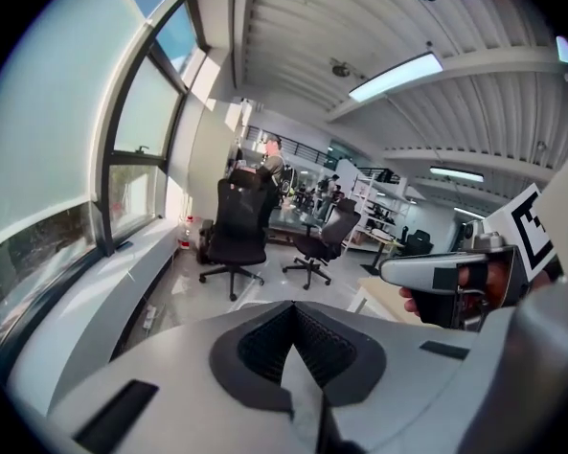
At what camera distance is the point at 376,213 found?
3.500 metres

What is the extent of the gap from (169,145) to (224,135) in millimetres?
624

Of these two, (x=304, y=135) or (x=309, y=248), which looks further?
(x=304, y=135)

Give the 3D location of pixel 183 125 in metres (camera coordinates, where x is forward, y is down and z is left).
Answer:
(1.214, -1.093, 1.091)

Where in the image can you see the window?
(126,141)

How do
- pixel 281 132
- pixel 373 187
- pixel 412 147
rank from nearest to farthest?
pixel 412 147, pixel 373 187, pixel 281 132

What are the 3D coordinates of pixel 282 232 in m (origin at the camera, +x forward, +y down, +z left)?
(2.926, 0.106, 0.039)

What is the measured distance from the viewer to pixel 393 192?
3.143 meters

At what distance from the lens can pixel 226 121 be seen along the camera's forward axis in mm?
1324

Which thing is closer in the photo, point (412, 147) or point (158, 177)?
point (158, 177)

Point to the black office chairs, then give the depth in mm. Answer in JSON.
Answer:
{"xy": [235, 236], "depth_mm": 1444}

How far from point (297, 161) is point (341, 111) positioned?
13.028 feet

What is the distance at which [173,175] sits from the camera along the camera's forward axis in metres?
1.366

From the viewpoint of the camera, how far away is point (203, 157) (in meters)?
1.391

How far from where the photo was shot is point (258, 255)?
4.088 feet

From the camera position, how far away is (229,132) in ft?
4.503

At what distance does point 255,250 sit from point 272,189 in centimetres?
79.0

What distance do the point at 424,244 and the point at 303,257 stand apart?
2216 millimetres

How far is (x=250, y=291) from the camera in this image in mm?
1354
